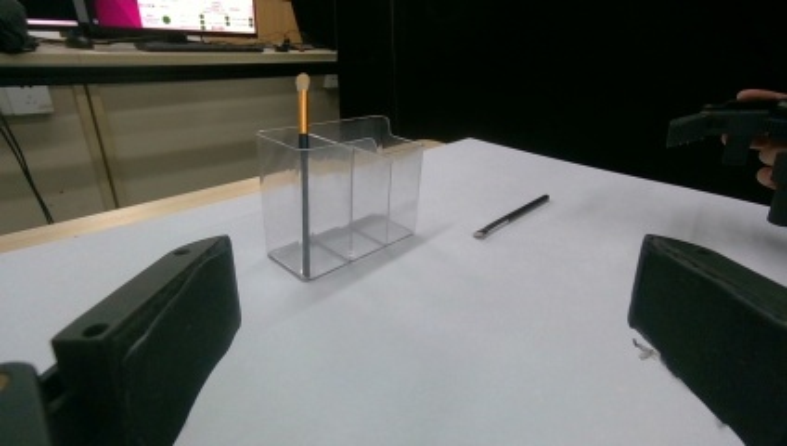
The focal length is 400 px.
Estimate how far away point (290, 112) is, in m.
1.802
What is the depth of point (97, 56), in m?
1.145
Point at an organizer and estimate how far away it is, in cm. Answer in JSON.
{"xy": [342, 183], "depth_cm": 28.6}
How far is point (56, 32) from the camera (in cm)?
136.0
